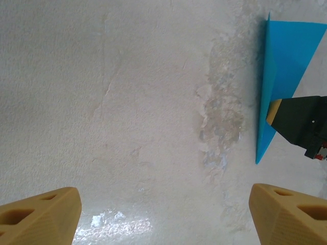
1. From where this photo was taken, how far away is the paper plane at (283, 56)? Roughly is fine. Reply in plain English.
275 mm.
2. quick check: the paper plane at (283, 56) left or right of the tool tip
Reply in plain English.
From what I can see, right.
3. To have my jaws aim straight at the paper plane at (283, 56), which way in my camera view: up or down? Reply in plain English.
Move up in the image.
